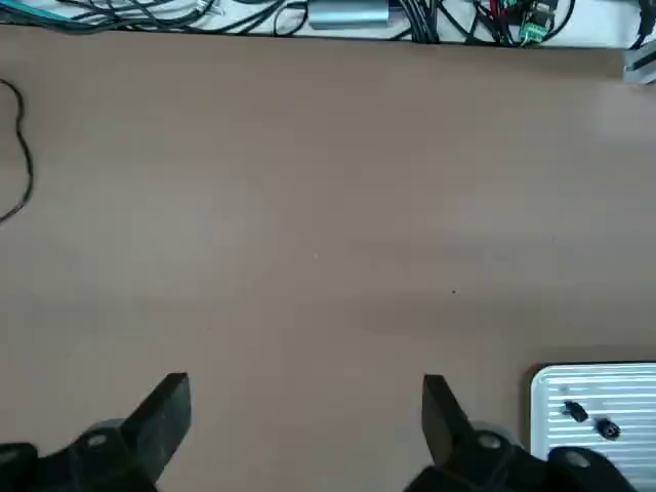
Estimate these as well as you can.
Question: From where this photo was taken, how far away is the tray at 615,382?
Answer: Roughly 49.0 cm from the viewpoint.

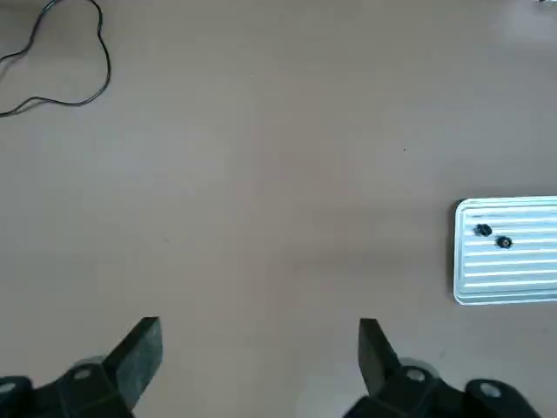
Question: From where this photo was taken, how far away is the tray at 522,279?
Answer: Roughly 63.4 cm from the viewpoint.

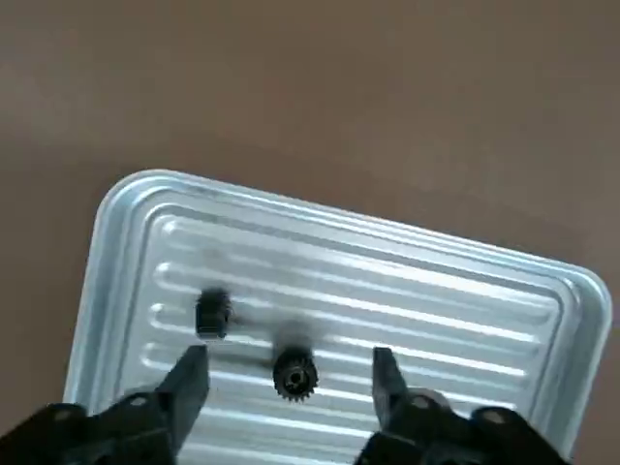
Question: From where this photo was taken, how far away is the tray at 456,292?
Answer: Roughly 19.4 cm from the viewpoint.

